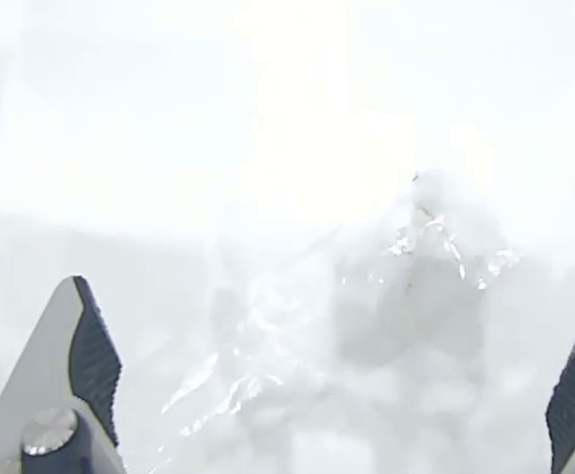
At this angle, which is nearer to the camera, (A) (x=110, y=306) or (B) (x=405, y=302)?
(B) (x=405, y=302)

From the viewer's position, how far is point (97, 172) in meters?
0.20

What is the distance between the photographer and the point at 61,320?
10.7 cm

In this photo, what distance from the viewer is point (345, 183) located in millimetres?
175

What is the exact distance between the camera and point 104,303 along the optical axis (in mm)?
198

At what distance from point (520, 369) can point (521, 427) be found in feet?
0.06

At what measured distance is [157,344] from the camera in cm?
19.2

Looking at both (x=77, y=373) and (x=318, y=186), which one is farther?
(x=318, y=186)

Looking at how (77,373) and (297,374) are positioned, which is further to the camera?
(297,374)

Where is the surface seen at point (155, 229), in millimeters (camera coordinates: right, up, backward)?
(-48, 3, -193)

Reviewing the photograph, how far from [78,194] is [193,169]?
0.149 feet

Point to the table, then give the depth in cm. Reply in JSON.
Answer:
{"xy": [337, 23], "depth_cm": 17.7}

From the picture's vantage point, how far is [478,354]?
0.529ft

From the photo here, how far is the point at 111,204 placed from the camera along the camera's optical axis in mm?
198

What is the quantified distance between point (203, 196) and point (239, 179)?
0.01 metres

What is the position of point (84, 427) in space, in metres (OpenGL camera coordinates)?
(-0.031, -0.029, -0.083)

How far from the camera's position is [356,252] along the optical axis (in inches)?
6.81

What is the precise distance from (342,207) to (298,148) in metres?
0.03
